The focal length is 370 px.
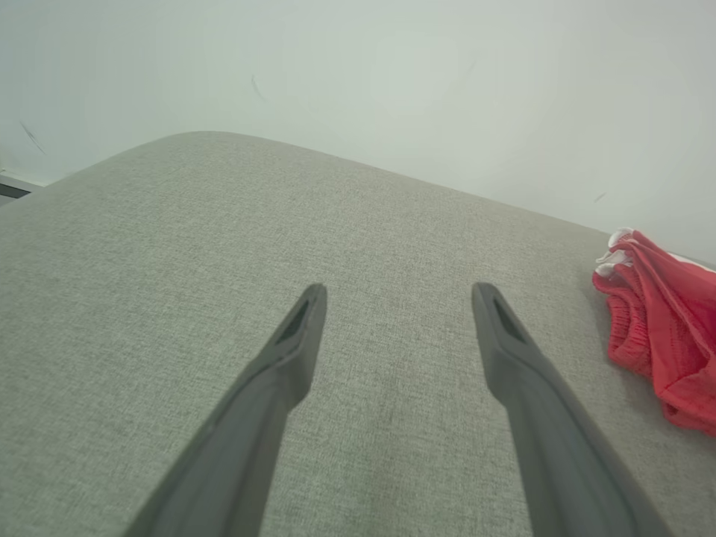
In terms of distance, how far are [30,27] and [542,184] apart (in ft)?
2.97

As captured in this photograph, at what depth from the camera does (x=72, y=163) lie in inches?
29.76

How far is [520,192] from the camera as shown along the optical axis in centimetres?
60.4

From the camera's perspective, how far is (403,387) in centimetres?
19.4

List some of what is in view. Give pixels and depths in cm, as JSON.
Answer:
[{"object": "garment", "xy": [700, 351], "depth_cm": 17.8}]

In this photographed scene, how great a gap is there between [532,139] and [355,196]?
373 millimetres

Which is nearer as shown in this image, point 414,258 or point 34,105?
point 414,258

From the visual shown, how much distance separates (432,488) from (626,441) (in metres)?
0.12

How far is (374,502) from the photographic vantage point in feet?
0.50

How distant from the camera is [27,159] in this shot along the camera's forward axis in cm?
77.5

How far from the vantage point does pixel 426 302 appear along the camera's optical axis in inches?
9.63

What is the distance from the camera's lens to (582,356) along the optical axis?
225 mm

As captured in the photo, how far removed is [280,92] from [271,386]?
0.62m

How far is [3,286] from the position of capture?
0.22 m

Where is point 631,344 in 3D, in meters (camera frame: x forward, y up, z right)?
(0.210, -0.049, 0.177)

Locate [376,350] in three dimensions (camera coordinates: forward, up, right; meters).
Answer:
(0.210, -0.048, 0.011)

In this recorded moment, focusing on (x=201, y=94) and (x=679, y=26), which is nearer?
(x=679, y=26)

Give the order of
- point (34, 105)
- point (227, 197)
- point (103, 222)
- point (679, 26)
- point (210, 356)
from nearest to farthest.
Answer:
1. point (210, 356)
2. point (103, 222)
3. point (227, 197)
4. point (679, 26)
5. point (34, 105)
